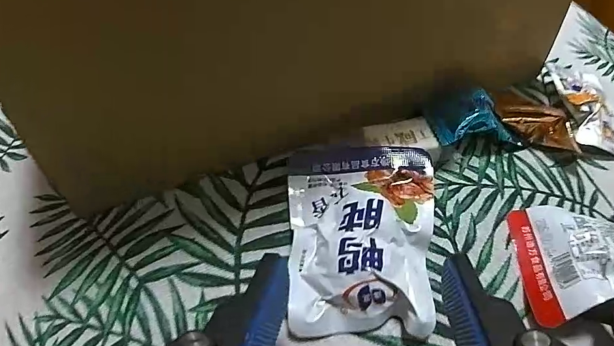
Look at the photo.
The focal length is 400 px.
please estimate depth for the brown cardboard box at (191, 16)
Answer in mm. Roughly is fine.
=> 120 millimetres
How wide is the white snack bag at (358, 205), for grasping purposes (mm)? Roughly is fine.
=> 58 millimetres
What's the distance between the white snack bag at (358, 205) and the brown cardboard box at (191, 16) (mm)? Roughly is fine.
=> 100 millimetres
